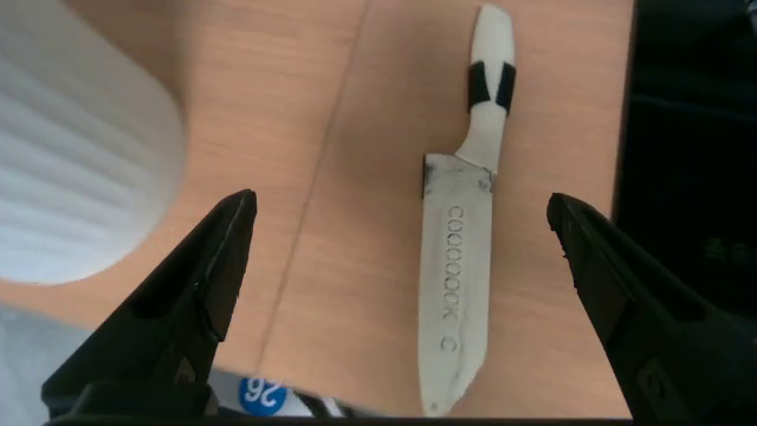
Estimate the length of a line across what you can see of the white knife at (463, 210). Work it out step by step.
True size ~ 4.4 cm
Edges: (423, 206), (491, 213)
Size in pixels = sqrt((491 - 423)**2 + (213 - 206)**2) = 68 px
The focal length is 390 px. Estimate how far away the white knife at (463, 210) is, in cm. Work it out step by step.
Distance from the camera = focal length * true size / size in pixels = 390 * 4.4 / 68 = 25.2 cm
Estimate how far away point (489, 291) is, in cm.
23.6
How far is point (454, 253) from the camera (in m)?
0.239
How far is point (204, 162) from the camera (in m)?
0.274
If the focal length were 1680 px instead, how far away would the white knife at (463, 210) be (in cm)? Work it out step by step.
Distance from the camera = focal length * true size / size in pixels = 1680 * 4.4 / 68 = 108.7 cm
